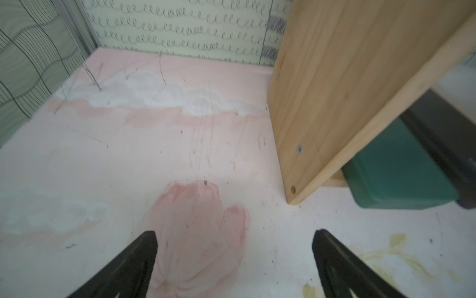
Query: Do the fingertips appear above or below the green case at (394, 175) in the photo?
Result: below
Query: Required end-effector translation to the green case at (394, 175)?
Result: 12.7 cm to the right, 0.8 cm up and 4.6 cm forward
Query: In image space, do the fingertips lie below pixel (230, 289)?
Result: no
